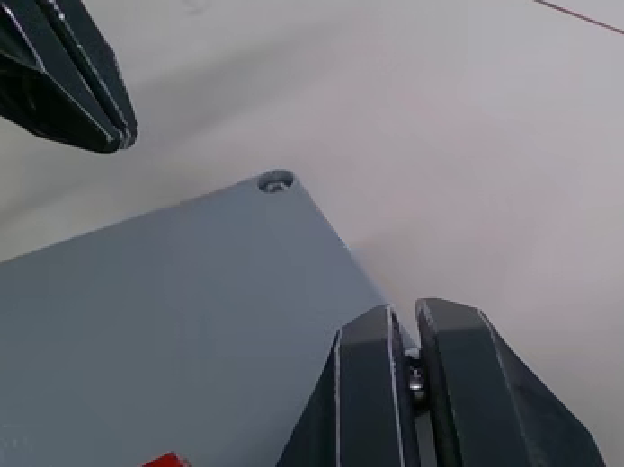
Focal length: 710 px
Between the surface at <99, 396> and the surface at <153, 218>, the distance is 2 inches.
The direct distance between the surface at <218, 123> and the surface at <484, 440> works out to 9 inches.
From the look of it, the surface at <153, 218> is 6 inches from the camera.
In the real scene, the surface at <108, 74> and the surface at <529, 8> are separated by 10 inches, point to point.
Of the pair the surface at <108, 74> and the surface at <99, 396>, the one farther out is the surface at <108, 74>.
In terms of distance to the camera, between the surface at <135, 317> and the surface at <218, 123> the larger belongs to the surface at <218, 123>.
